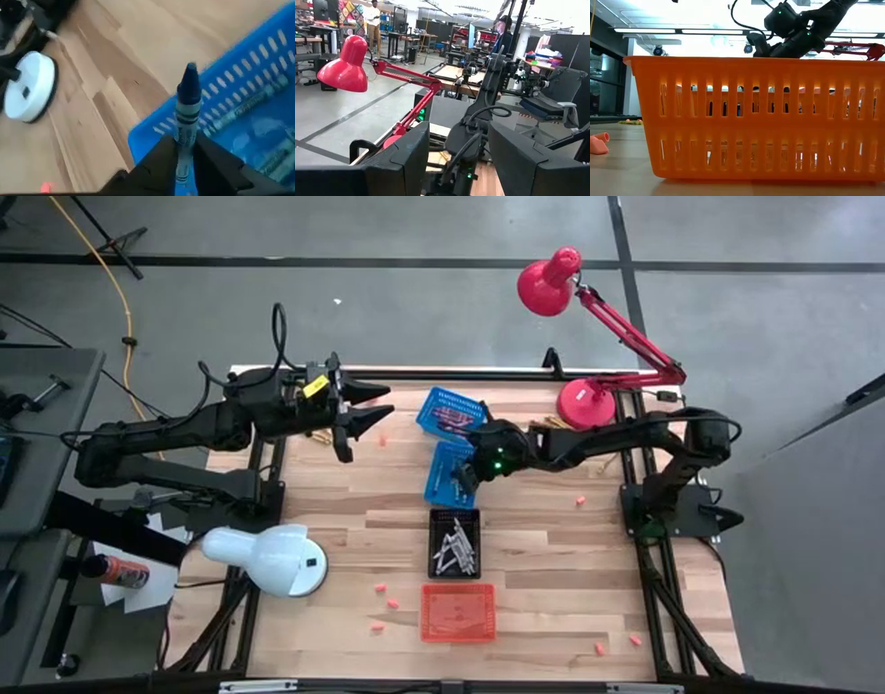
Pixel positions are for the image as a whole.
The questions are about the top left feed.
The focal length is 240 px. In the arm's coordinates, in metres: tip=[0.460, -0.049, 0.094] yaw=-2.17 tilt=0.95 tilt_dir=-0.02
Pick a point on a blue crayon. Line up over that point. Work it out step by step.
Blue crayon: pixel (186, 107)
Spot straight below the gripper: (255, 164)
Error right in the picture ~ 0.017 m (measured in the arm's xy plane; from this camera angle, the point appears left of the landing spot)
Error up in the picture ~ 0.005 m
Picture right, in the arm's axes = (cos(yaw), sin(yaw)) = (cos(-2.17), sin(-2.17)) = (-0.564, -0.826)
Picture up, in the arm's axes = (-sin(yaw), cos(yaw)) = (0.826, -0.564)
Move = error right * picture right + error up * picture up = 0.017 * (-0.564, -0.826) + 0.005 * (0.826, -0.564) = (-0.005, -0.017) m
Goal = tip + move = (0.460, -0.049) + (-0.005, -0.017) = (0.455, -0.066) m
Length of the move = sqrt((-0.005)**2 + (-0.017)**2) = 0.018 m
Lined up already (within 0.02 m)? 0.018 < 0.02, so yes
